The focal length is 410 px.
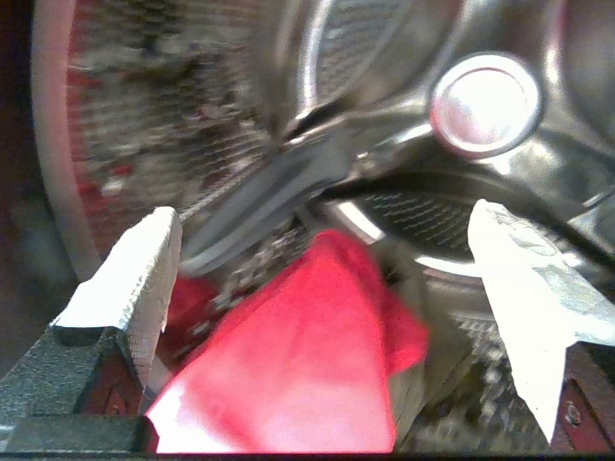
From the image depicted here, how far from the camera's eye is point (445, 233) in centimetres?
61.0

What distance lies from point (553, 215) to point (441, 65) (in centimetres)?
23.4

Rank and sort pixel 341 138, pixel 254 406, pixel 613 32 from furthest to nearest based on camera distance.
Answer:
pixel 341 138 → pixel 613 32 → pixel 254 406

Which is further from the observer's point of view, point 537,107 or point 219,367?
point 537,107

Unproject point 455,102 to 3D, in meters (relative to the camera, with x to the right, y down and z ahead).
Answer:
(0.184, -0.160, 0.526)

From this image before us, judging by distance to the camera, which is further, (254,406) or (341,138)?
(341,138)

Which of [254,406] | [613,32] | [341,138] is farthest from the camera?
[341,138]

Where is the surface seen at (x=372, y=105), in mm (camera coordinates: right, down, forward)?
(90, -176, 589)

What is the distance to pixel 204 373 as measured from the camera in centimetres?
30.4

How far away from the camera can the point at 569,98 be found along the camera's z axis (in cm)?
47.5

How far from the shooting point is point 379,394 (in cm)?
32.3

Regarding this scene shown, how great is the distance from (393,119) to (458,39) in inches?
5.01

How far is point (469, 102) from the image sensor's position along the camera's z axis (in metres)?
0.517

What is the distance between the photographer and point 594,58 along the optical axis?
444 mm

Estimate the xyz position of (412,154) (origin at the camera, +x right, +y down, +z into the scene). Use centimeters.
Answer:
(14.5, -10.5, 58.4)

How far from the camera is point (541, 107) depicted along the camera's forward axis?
48.8 cm

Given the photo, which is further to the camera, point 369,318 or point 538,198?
point 538,198

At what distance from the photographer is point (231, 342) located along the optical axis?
323 mm

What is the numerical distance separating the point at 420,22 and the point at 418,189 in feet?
0.722

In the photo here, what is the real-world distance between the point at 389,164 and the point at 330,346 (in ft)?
1.122

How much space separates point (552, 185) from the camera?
0.519m

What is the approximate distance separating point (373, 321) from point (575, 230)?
0.325 m

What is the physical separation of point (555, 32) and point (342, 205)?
0.329 meters
